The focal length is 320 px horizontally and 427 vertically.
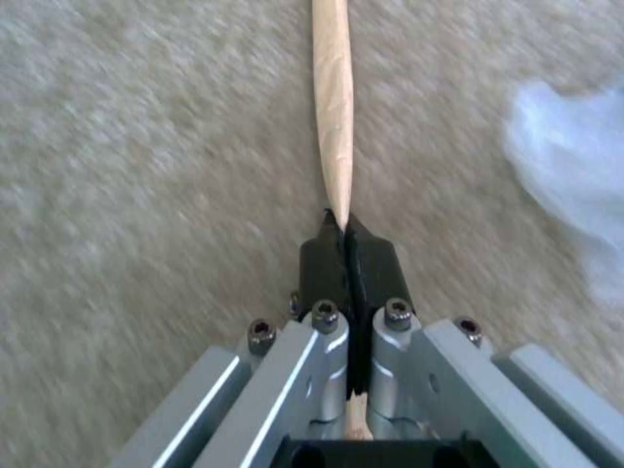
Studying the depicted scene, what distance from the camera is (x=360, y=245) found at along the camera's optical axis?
0.120 m

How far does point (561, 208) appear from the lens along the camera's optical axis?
5.90 inches

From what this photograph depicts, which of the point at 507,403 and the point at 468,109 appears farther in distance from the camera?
the point at 468,109

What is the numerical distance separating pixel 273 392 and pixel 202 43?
0.147 meters

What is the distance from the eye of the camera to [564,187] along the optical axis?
0.151 meters

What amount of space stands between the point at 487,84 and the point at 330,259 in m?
0.117

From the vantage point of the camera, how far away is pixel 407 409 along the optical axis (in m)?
0.094

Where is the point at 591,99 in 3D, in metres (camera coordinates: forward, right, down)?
(0.160, 0.142, -0.052)

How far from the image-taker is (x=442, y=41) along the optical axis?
0.166 meters

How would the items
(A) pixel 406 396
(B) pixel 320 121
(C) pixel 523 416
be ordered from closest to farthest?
(C) pixel 523 416 < (A) pixel 406 396 < (B) pixel 320 121

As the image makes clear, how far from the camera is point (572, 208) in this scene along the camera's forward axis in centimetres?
14.9

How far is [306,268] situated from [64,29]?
0.516ft

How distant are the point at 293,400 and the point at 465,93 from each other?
0.485 ft

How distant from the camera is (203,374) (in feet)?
0.244

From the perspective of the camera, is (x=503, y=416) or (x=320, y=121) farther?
(x=320, y=121)

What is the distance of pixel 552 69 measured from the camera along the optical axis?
0.165 meters

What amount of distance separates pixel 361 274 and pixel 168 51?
0.133 metres

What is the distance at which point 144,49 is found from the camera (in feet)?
0.525

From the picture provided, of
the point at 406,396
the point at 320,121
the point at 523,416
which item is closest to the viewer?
the point at 523,416

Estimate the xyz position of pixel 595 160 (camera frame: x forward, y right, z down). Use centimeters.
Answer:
(15.1, 13.6, -2.7)

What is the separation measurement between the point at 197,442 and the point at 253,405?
0.043 feet

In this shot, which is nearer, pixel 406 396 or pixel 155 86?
pixel 406 396

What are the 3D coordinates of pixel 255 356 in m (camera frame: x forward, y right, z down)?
(0.087, -0.016, 0.025)
